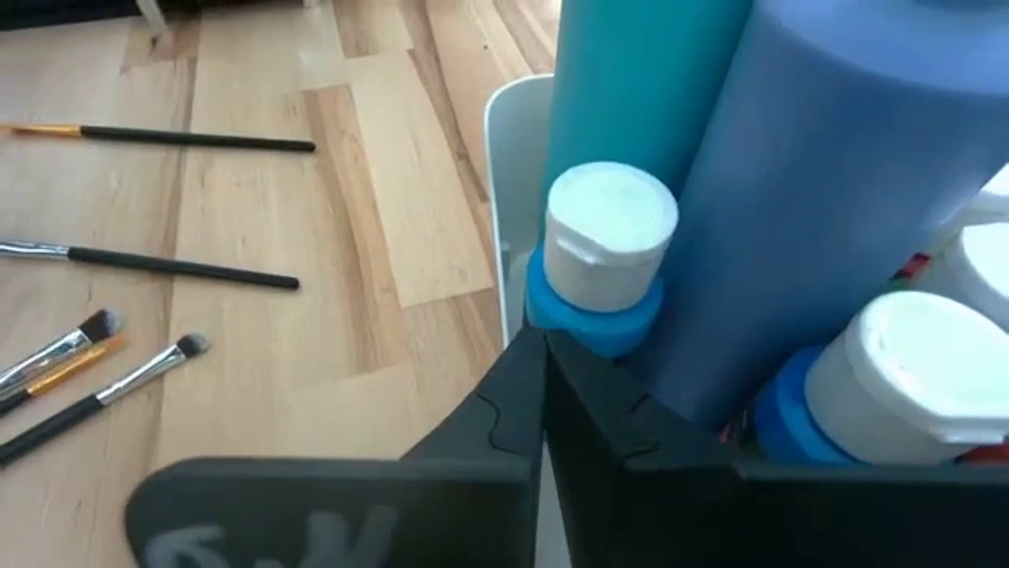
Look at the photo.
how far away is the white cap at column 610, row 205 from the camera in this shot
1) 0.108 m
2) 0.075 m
1)
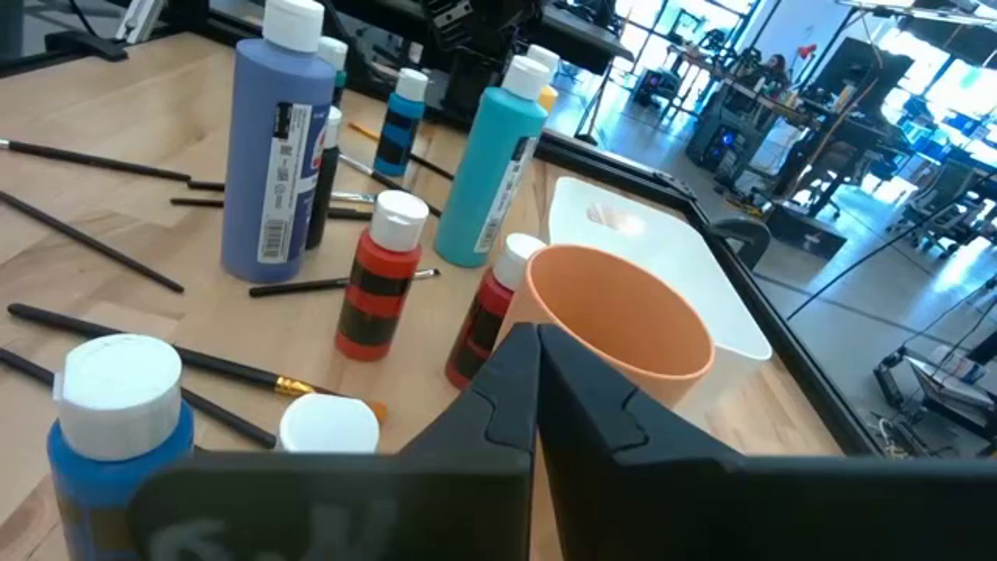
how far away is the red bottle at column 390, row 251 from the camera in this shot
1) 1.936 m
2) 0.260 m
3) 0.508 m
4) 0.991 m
2)
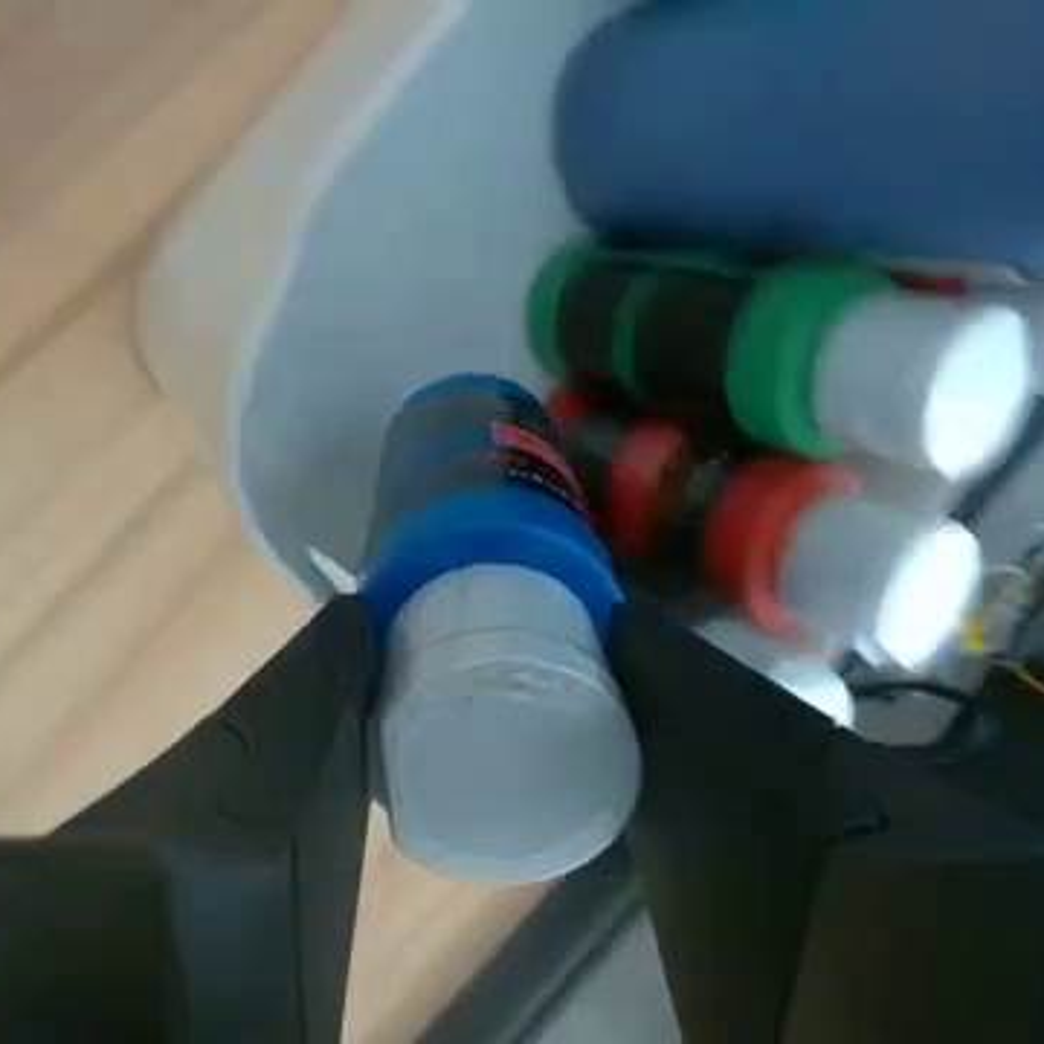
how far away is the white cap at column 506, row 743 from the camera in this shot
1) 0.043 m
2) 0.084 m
2)
